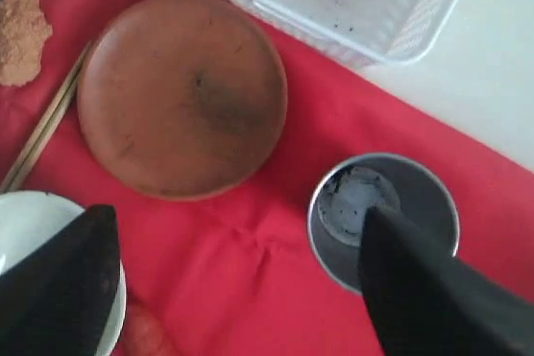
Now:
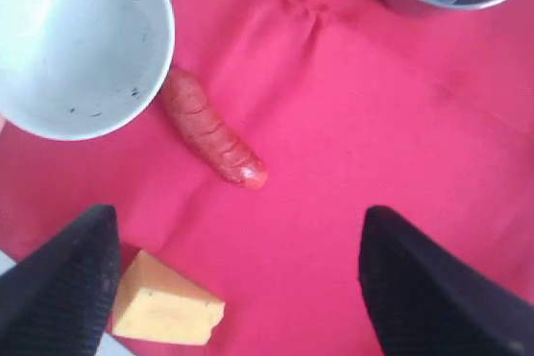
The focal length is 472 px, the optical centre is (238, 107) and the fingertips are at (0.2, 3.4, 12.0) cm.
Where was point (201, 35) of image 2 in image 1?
[154, 270]
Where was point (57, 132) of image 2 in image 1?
out of view
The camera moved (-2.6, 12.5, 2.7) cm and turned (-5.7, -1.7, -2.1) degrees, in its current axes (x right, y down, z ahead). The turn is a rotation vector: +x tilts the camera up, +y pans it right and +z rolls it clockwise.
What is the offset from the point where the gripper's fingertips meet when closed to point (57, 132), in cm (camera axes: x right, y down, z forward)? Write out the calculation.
Match in image 1: out of view, so can't triangulate
Estimated depth ≈ 28.0 cm
Right of the camera = (x - centre x) × depth / focal length = (57 - 238) × 28.0 / 472 = -10.7 cm
Down from the camera = (y - centre y) × depth / focal length = (132 - 107) × 28.0 / 472 = 1.5 cm
From the fingertips = (right, down, depth) - fingertips = (-10.7, 1.5, 28.0) - (0.2, 3.4, 12.0) = (-10.9, -1.9, 16.0) cm
Would closing now pinch that exact spot? no
